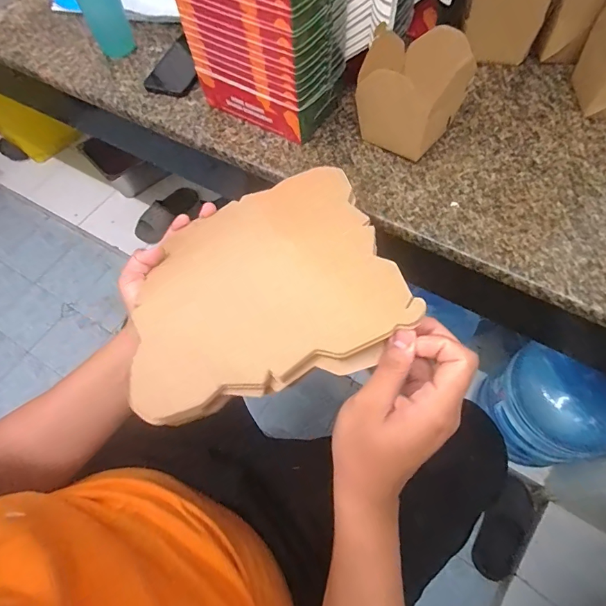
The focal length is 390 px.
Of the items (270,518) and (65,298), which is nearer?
(270,518)

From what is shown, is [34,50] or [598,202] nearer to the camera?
[598,202]

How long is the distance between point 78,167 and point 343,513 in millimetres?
1806

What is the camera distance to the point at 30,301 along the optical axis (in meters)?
1.38

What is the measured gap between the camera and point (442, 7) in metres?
0.58

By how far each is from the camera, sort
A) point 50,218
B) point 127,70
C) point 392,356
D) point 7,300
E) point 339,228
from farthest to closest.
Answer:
point 50,218, point 7,300, point 127,70, point 339,228, point 392,356

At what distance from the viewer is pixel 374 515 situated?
0.28 meters

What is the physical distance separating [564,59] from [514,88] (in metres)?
0.09

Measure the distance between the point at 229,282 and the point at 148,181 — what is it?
126.5 centimetres

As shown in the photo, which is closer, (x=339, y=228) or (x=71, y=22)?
(x=339, y=228)

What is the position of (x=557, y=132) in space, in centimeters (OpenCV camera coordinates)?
(35.2, -23.5, 54.5)

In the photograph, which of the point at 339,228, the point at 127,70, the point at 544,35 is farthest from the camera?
the point at 127,70

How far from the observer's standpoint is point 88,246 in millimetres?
1502

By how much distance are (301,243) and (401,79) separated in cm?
24.3

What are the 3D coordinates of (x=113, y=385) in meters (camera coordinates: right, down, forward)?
(-0.199, 0.086, 0.414)

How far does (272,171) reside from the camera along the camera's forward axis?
536 mm

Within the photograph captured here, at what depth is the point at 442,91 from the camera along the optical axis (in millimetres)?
449

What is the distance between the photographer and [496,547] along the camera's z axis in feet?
3.21

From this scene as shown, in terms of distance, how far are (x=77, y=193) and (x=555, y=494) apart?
1.86 m

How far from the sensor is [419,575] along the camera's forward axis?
0.49 metres

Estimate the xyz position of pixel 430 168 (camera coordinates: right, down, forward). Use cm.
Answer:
(16.9, -17.8, 52.2)

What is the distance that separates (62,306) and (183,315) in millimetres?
1238

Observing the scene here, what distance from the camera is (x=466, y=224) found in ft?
1.57
